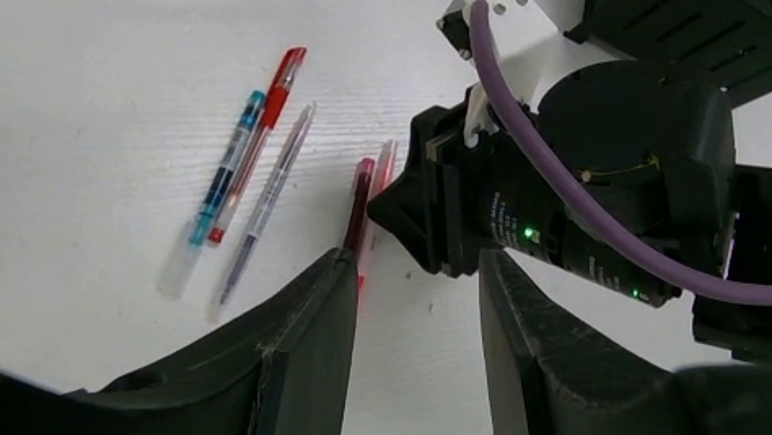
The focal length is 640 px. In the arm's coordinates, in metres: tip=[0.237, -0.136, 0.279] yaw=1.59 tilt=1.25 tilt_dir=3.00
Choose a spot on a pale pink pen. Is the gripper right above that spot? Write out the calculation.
Pale pink pen: pixel (388, 157)
Spot straight below the gripper: (240, 350)
Gap right in the picture ≈ 0.090 m
Gap up in the picture ≈ 0.137 m
Picture right, in the arm's axes = (cos(yaw), sin(yaw)) = (cos(1.59), sin(1.59)) = (-0.019, 1.000)
Picture up, in the arm's axes = (-sin(yaw), cos(yaw)) = (-1.000, -0.019)
Move = gap right × picture right + gap up × picture up = 0.090 × (-0.019, 1.000) + 0.137 × (-1.000, -0.019) = (-0.139, 0.087) m
Goal = tip + move = (0.237, -0.136) + (-0.139, 0.087) = (0.098, -0.049) m
Distance to move = √((-0.139)² + 0.087²) = 0.164 m
Lined up (within 0.02 m)? 0.164 ≥ 0.02, so no
